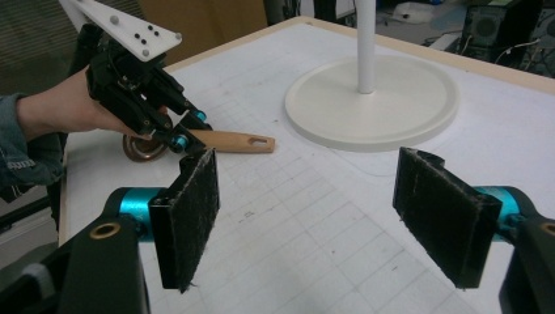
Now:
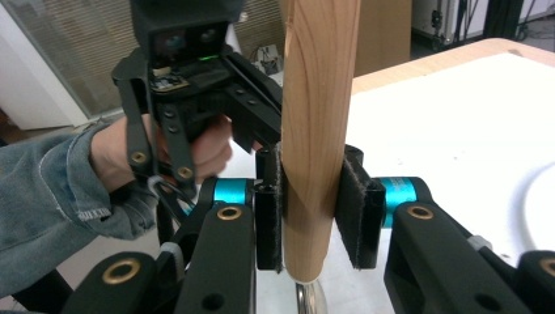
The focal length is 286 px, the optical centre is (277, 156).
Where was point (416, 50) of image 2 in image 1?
hidden
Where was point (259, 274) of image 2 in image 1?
[130, 171]
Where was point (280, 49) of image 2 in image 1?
hidden
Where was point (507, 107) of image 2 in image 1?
[293, 52]
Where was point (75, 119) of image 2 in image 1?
out of view
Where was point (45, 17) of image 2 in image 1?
out of view
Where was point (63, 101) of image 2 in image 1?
out of view
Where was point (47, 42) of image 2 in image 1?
out of view
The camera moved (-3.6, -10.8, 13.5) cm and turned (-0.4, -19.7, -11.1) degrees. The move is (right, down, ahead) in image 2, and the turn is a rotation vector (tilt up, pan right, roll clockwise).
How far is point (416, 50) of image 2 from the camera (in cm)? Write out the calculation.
In image 1: hidden, so can't triangulate
Estimated depth ≈ 204.4 cm
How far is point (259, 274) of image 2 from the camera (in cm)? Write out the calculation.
In image 1: (130, 171)
Lens distortion: small
Without the rotation = (130, 171) rotated by (0.4, 19.7, 11.1) degrees = (239, 151)
Shift in y = 151 - 274 = -123 px
Pixels from centre = 151 - 156 = -5 px
Depth = (focal length × move down - pixels from centre × move ahead) / shift = (286 × (-10.8) - (-5) × 13.5) / (-123) = (-3088.8 - (-67.5)) / (-123) = -3021.3 / (-123) = 24.6 cm
